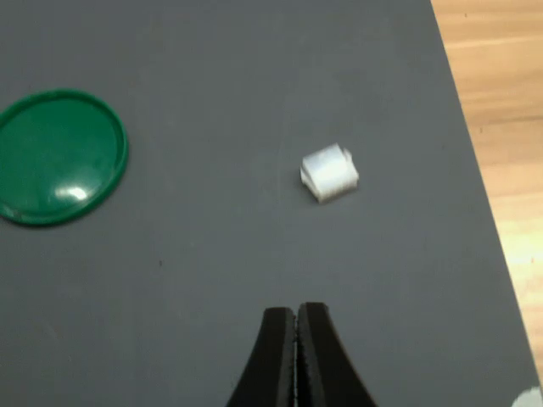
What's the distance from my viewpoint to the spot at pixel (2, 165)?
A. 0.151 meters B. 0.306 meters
B.
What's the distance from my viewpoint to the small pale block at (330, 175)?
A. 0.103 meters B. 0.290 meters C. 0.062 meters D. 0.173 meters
B.
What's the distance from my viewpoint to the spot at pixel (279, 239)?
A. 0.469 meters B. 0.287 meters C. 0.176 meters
B.
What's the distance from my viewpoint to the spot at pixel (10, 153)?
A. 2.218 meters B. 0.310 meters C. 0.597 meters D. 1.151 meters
B.
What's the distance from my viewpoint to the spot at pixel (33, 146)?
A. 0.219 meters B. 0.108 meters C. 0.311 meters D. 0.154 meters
C.
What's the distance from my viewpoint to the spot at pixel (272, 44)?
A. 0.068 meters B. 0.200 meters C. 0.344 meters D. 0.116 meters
C.
